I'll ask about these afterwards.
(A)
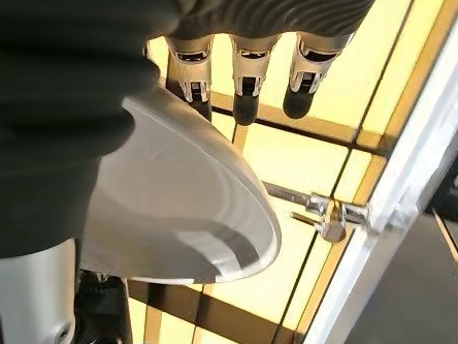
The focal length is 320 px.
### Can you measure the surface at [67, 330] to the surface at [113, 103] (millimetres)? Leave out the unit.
66

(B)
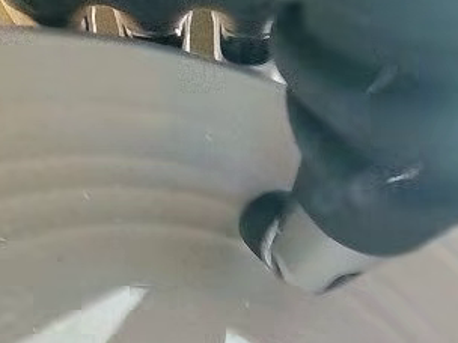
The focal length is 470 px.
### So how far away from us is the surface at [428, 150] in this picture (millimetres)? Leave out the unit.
44

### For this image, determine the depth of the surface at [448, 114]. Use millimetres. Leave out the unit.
41

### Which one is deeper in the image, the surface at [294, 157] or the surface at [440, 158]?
surface at [294, 157]

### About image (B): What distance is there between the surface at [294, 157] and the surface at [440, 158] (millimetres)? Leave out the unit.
49

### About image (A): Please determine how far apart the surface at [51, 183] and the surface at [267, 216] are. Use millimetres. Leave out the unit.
128

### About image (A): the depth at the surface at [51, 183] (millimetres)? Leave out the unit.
59

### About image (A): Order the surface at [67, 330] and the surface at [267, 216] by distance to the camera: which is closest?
surface at [67, 330]

